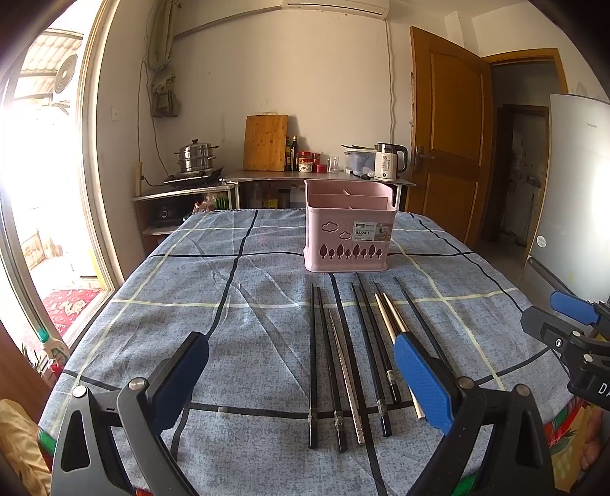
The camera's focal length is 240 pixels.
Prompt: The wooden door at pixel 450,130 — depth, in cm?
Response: Roughly 119.5 centimeters.

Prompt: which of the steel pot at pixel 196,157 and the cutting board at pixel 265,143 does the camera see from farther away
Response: The cutting board.

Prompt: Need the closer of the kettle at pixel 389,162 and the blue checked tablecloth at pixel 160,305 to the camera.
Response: I'd say the blue checked tablecloth.

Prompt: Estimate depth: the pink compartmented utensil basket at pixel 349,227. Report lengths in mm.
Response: Around 362 millimeters.

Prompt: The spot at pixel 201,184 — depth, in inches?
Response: I'd estimate 49.9 inches.

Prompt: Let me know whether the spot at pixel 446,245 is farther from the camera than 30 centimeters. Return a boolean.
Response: True

